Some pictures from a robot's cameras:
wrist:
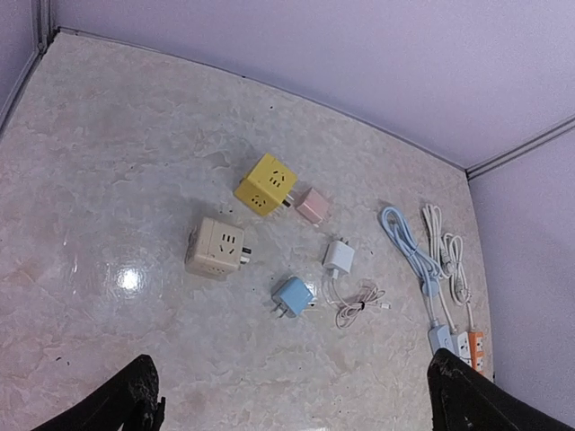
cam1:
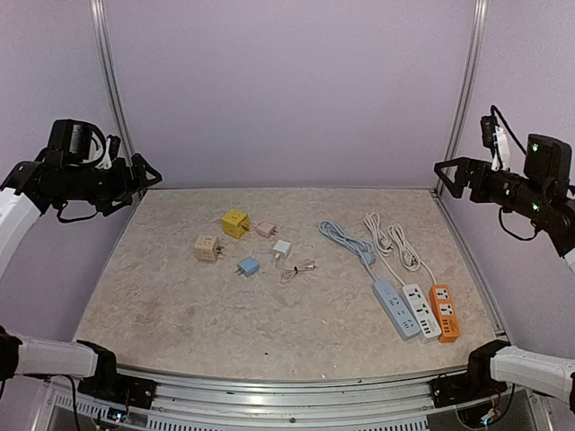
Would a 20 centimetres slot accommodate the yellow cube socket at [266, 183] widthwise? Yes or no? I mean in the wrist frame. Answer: Yes.
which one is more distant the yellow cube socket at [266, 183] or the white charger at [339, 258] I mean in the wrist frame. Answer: The white charger.
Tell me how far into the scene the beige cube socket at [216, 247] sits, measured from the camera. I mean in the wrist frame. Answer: 37 centimetres.
